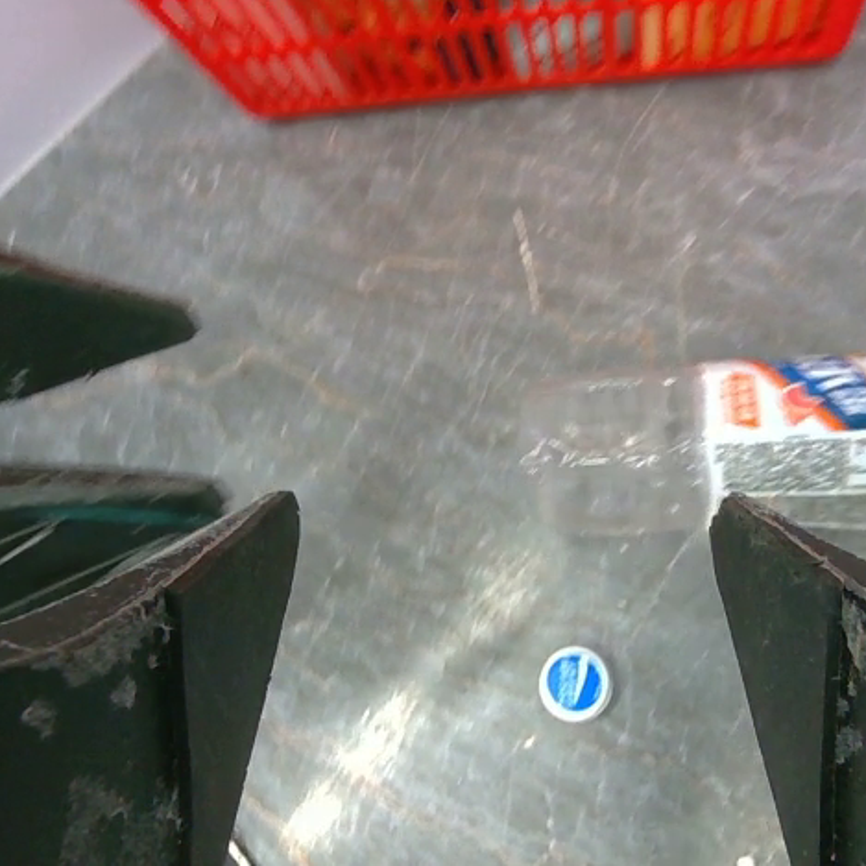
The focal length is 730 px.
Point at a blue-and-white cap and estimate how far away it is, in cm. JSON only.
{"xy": [577, 680], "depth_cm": 31.0}
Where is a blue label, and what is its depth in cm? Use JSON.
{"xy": [826, 384], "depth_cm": 28.2}
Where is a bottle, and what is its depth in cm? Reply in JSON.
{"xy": [835, 440], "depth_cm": 27.0}
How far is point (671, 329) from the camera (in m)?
0.375
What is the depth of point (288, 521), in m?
0.147
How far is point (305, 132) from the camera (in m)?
0.483
